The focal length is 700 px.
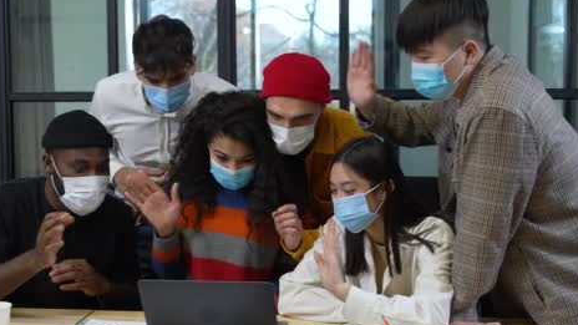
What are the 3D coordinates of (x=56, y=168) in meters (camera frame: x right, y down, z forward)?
(-0.74, 0.02, 2.27)

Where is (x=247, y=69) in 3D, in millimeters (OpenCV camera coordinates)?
(-174, -391, 2952)

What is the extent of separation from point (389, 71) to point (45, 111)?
4.90ft

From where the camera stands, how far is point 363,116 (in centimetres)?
250

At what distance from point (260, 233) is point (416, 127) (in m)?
0.66

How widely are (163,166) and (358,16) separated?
1008mm

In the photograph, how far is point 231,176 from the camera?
224cm

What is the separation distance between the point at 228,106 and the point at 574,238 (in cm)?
113

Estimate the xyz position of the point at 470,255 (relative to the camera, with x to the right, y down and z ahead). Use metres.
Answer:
(0.47, 0.24, 1.80)

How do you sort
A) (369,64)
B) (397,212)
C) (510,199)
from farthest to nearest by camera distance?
(369,64), (397,212), (510,199)

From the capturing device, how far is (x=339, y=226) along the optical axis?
2104 mm

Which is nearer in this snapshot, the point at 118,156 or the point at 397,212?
the point at 397,212

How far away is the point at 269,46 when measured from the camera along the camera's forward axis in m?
2.94

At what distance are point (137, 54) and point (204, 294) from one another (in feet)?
3.52

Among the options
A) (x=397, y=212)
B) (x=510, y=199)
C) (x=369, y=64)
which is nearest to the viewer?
(x=510, y=199)

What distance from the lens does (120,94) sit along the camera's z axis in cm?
258

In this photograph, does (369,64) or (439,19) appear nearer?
(439,19)

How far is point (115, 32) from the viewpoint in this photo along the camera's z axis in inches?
118

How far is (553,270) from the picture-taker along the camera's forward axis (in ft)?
6.09

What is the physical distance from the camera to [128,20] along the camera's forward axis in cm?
301

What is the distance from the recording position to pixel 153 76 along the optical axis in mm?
2420

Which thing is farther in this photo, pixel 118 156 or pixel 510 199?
pixel 118 156

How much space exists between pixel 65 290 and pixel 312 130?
37.8 inches
